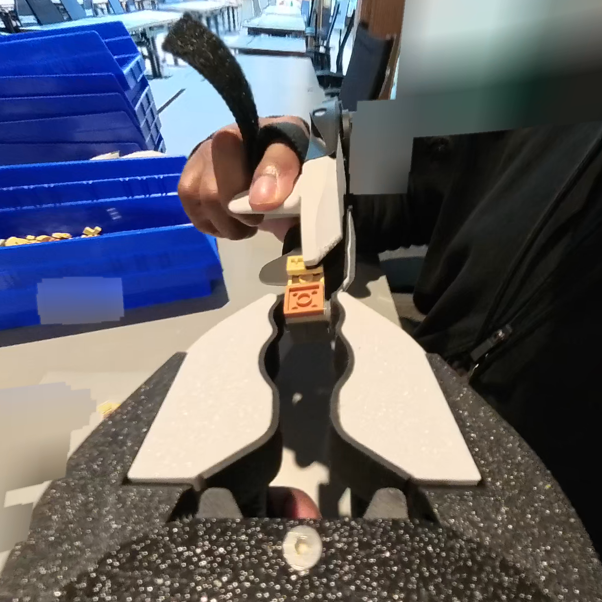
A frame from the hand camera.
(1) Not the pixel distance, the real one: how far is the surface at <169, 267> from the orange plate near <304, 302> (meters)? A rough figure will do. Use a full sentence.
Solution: The surface at <169, 267> and the orange plate near <304, 302> are 0.28 m apart.
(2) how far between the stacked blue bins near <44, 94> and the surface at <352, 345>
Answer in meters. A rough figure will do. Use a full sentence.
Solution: Between the stacked blue bins near <44, 94> and the surface at <352, 345>, the distance is 0.71 m.
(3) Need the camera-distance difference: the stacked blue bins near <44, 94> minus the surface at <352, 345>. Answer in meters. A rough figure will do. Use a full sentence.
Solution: The stacked blue bins near <44, 94> is more remote from the camera than the surface at <352, 345> by 0.46 m.
